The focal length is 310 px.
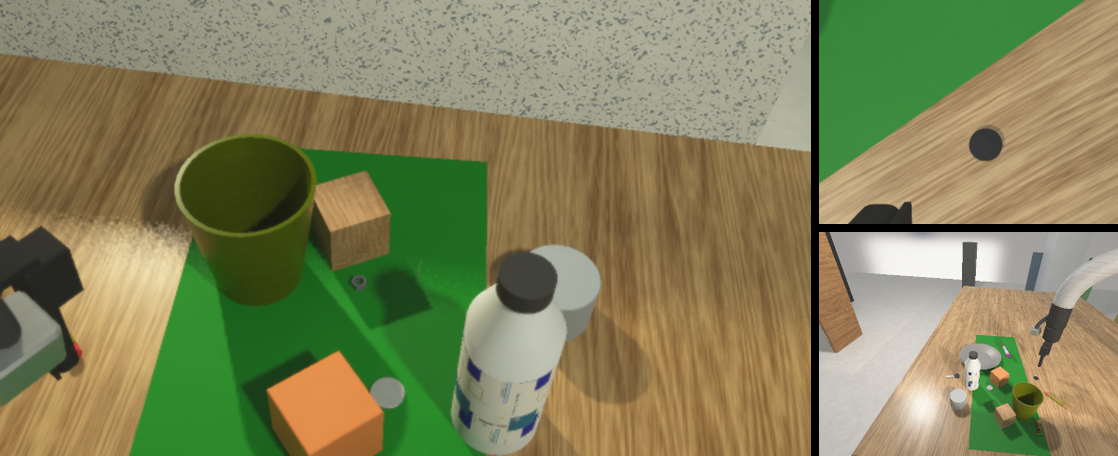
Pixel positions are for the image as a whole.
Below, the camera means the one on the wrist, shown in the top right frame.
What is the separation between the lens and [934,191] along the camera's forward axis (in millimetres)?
195

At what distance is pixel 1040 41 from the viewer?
175mm

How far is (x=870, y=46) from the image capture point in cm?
18.3

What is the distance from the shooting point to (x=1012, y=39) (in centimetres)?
17.6

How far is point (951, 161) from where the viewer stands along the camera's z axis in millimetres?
191

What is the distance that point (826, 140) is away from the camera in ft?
0.637

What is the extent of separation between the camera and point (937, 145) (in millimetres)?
190
